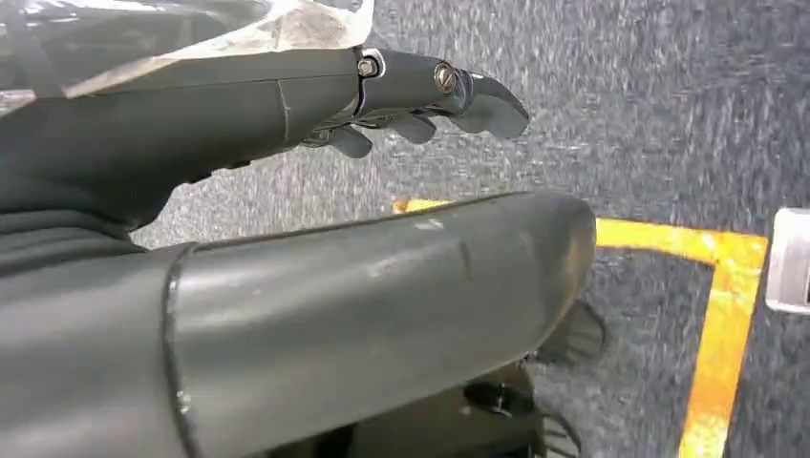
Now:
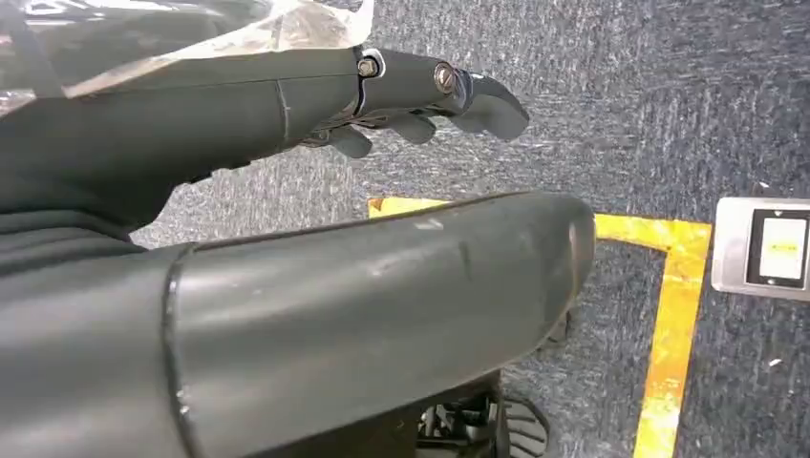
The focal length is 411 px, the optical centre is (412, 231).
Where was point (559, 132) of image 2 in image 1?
[597, 134]
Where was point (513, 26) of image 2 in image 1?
[548, 19]
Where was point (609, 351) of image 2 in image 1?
[648, 368]
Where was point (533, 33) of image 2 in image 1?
[570, 28]
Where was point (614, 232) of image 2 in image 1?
[655, 242]
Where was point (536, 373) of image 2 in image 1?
[568, 387]
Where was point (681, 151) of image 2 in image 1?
[735, 156]
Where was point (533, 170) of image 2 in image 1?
[568, 174]
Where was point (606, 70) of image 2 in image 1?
[650, 67]
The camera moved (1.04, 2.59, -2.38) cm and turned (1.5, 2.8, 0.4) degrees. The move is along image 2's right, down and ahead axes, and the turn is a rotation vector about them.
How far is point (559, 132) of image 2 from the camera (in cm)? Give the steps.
Match in image 1: (597, 134)
Lens distortion: small
With the camera's turn undone = (597, 134) rotated by (-1.5, -2.8, -0.4) degrees = (572, 146)
Disparity in y = 146 − 132 = 14 px
Pixels from centre = 146 − 231 = -85 px
Depth = (focal length × move down − pixels from centre × move ahead) / disparity = (411 × 2.59 − (-85) × (-2.38)) / 14 = (1064.49 − 202.3) / 14 = 862.19 / 14 = 61.6 cm
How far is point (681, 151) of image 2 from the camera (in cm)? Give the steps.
Match in image 1: (735, 156)
Lens distortion: small
With the camera's turn undone = (735, 156) rotated by (-1.5, -2.8, -0.4) degrees = (702, 167)
Disparity in x = 702 − 681 = 21 px
Pixels from centre = 702 − 412 = 290 px
Depth = (focal length × move right − pixels from centre × move ahead) / disparity = (411 × 1.04 − 290 × (-2.38)) / 21 = (427.44 − (-690.2)) / 21 = 1117.64 / 21 = 53.2 cm
